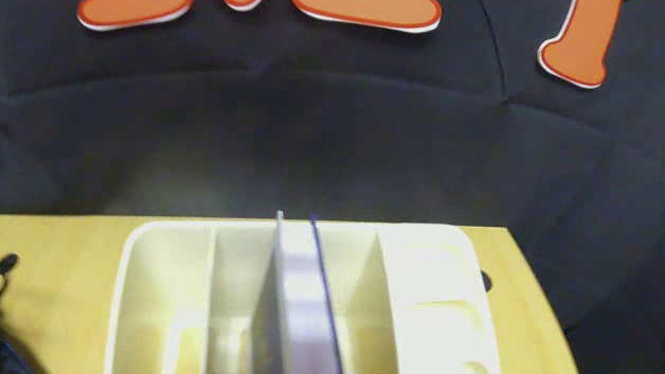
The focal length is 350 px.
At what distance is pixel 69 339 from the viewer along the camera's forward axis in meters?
0.306

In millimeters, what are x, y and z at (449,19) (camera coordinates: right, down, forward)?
(127, -198, 292)

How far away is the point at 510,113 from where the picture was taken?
0.391m

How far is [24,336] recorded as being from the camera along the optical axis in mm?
282

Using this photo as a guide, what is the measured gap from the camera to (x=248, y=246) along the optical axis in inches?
12.21

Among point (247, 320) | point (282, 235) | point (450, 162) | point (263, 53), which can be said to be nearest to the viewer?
point (282, 235)

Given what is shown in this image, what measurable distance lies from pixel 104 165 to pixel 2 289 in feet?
1.023

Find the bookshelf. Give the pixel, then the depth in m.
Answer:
(430,308), 0.284 m

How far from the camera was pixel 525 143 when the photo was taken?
0.434 metres

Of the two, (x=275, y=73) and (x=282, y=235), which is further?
(x=275, y=73)

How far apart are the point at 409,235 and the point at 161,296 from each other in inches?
11.01

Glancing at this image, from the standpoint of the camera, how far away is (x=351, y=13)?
11.12 inches

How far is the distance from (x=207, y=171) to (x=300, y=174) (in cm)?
12.8

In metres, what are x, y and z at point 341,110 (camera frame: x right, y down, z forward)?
(0.013, -0.099, 0.379)

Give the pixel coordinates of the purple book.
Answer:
[292, 340]

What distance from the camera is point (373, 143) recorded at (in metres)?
0.425

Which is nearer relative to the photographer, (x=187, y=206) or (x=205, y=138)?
(x=205, y=138)

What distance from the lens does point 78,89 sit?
291 mm

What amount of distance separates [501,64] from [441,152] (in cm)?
16.5
